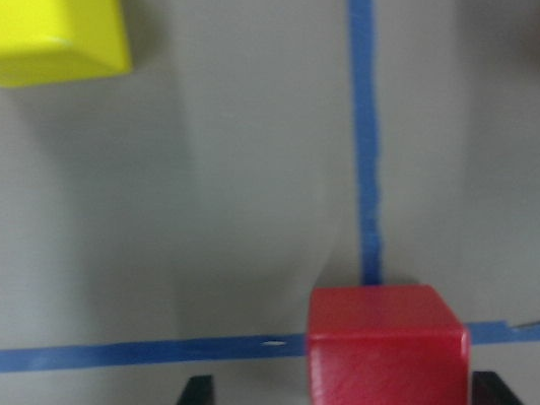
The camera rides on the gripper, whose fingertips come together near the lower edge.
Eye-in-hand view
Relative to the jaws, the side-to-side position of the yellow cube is 80 mm left.
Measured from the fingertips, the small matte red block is 29 mm away.
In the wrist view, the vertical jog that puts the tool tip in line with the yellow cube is 112 mm up.
